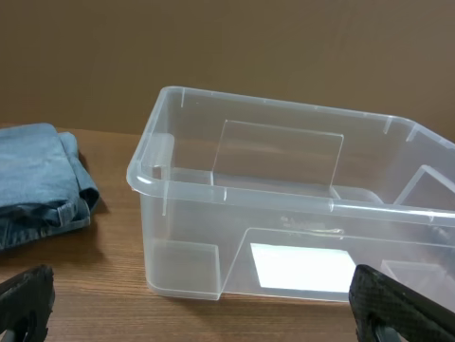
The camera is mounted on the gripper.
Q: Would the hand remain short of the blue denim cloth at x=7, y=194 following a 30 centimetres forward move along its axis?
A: nope
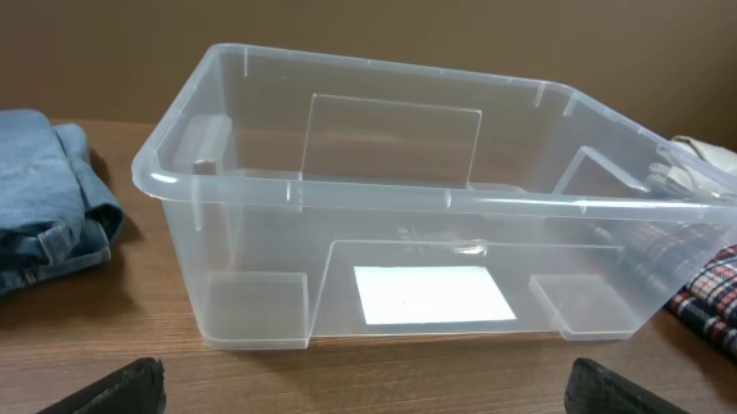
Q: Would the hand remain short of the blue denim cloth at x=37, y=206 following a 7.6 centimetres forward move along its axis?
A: yep
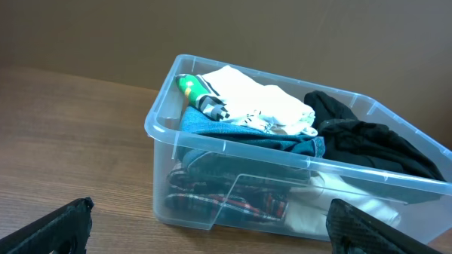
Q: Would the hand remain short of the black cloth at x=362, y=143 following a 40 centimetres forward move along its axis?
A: nope
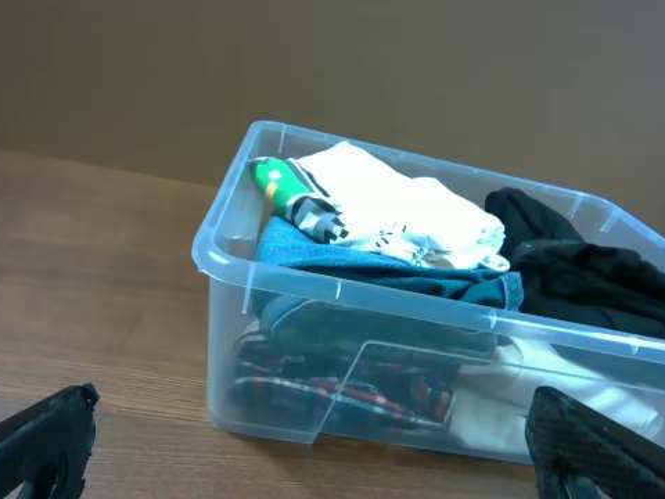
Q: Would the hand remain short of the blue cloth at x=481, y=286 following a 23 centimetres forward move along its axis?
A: nope
